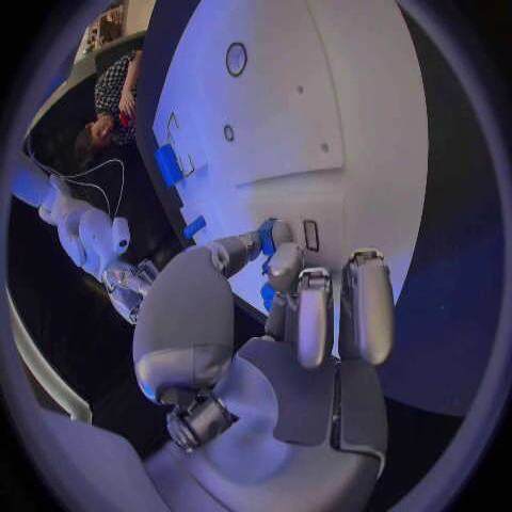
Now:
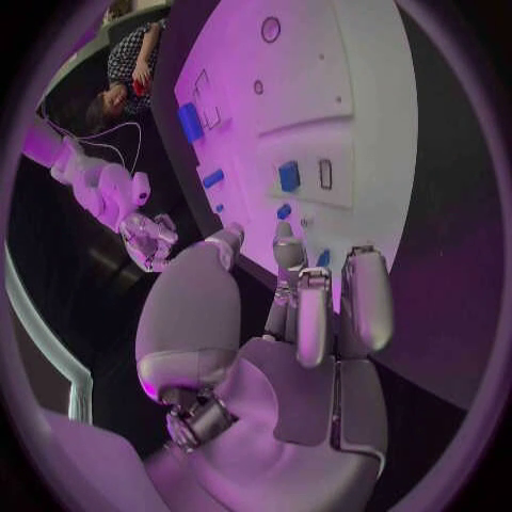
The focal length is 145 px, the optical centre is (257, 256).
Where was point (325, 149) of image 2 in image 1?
[310, 208]
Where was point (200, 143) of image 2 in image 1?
[181, 185]
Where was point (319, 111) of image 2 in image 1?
[301, 163]
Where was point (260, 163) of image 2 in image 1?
[240, 216]
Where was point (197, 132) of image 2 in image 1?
[176, 176]
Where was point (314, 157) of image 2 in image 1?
[297, 216]
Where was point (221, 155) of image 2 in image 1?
[201, 201]
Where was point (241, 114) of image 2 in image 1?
[216, 162]
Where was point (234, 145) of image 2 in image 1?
[212, 193]
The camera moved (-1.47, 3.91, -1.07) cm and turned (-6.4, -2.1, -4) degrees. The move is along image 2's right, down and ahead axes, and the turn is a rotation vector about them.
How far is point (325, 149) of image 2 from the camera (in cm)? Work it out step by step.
Same point in image 1: (310, 208)
Lens distortion: too large to triangulate
Depth by eye ≈ 10.7 cm
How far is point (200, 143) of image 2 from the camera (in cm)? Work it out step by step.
Same point in image 1: (181, 185)
Lens distortion: too large to triangulate
Depth by eye ≈ 26.5 cm
